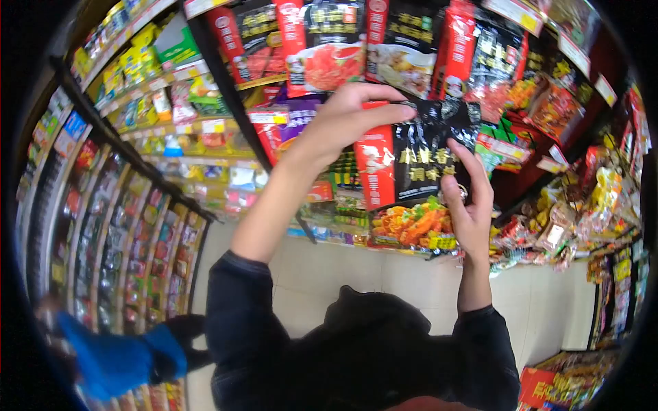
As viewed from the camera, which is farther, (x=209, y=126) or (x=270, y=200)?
(x=209, y=126)

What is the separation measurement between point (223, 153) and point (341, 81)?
52.2cm

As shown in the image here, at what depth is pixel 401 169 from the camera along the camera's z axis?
24.0 centimetres

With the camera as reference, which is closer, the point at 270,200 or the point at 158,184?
the point at 270,200

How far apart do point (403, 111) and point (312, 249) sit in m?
1.44

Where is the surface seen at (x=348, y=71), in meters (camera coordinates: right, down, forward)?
(0.024, -0.245, 0.343)

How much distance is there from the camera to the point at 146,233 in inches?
37.33

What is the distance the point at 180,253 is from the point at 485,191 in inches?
74.95

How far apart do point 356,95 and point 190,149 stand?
769mm

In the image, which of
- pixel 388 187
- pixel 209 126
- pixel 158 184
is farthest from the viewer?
pixel 158 184

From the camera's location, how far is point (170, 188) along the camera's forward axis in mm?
1193

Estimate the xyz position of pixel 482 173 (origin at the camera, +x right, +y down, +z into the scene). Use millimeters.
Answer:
(168, -32, 196)

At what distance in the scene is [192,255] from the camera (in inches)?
57.24

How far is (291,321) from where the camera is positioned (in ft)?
3.37

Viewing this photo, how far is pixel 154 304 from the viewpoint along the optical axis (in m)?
0.93

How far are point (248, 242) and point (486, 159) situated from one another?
24.57 inches

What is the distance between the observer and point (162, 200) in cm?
114.2

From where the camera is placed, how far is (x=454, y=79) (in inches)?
11.01

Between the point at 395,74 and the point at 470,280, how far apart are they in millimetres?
402

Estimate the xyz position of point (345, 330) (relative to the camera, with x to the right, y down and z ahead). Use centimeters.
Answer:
(2.1, 26.9, 38.1)

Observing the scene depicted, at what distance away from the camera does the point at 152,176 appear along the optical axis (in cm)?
105.7

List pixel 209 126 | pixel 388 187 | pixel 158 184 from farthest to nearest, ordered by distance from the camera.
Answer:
1. pixel 158 184
2. pixel 209 126
3. pixel 388 187
